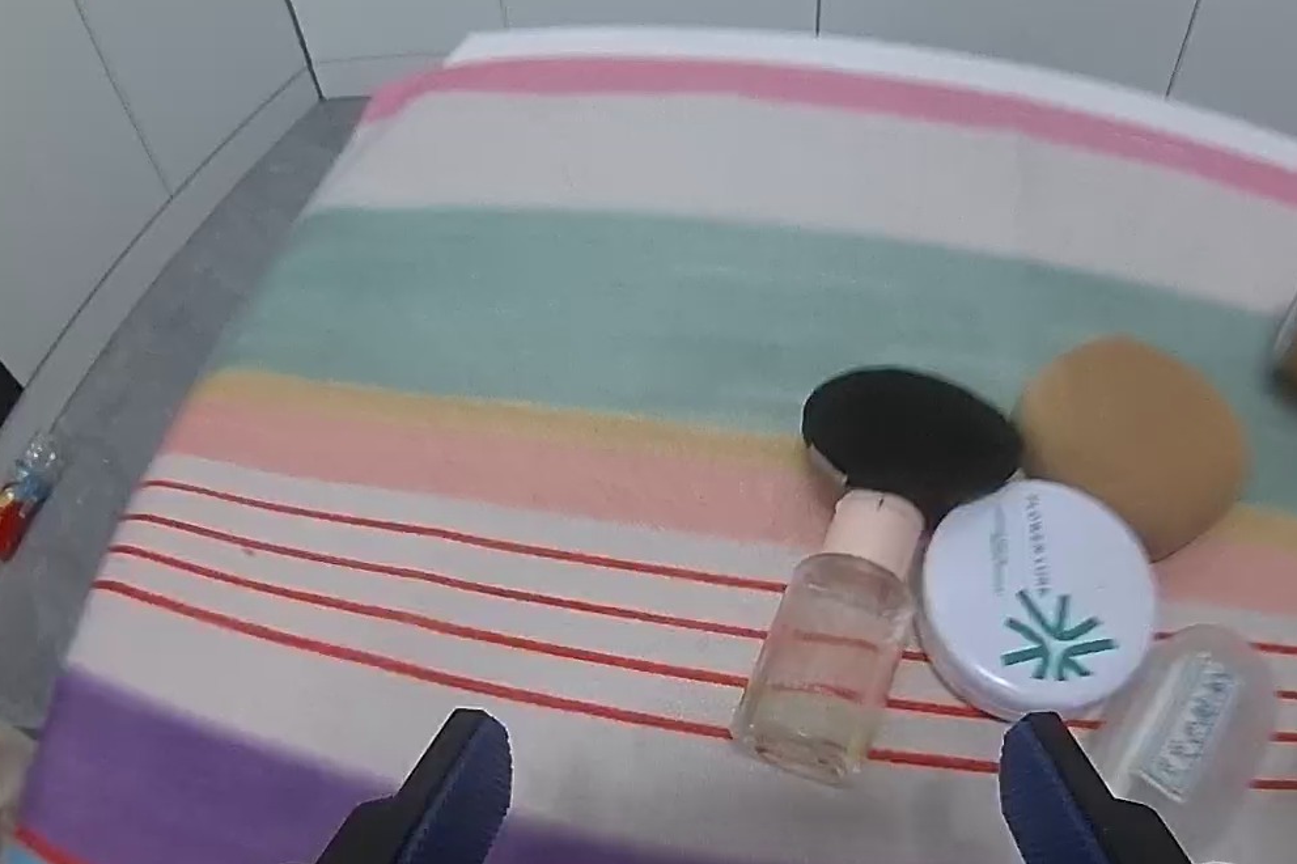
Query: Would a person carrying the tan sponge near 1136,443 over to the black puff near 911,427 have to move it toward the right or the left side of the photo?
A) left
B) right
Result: A)
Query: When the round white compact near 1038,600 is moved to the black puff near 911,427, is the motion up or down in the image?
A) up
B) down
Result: A)
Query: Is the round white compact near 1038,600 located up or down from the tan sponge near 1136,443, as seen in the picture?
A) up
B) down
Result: B)
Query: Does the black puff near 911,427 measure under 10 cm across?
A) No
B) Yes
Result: B)
